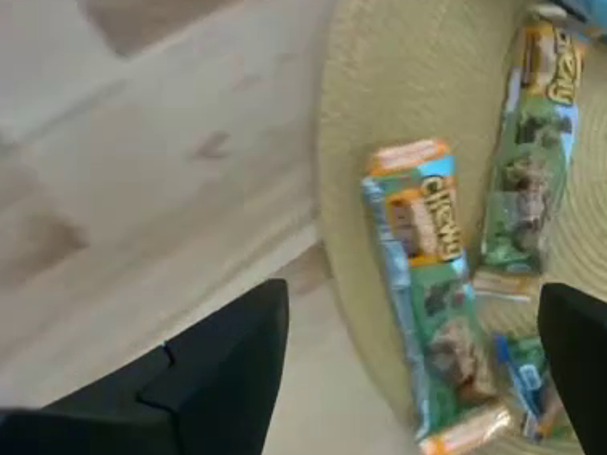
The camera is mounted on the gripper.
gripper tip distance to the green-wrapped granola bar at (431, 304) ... 0.11m
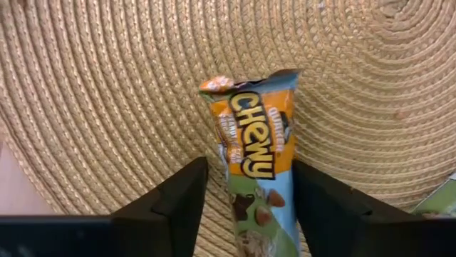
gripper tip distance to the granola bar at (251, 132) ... 0.03m
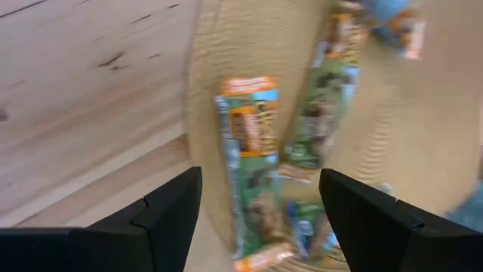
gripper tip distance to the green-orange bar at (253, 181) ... 0.06m
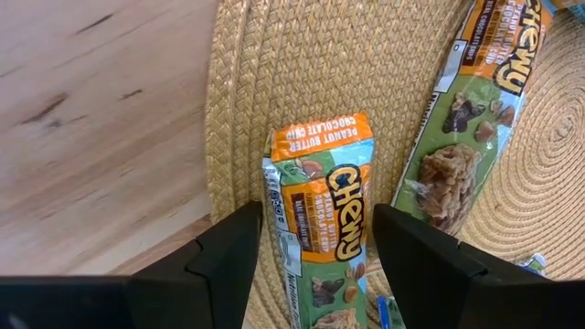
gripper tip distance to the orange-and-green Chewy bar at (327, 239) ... 0.01m
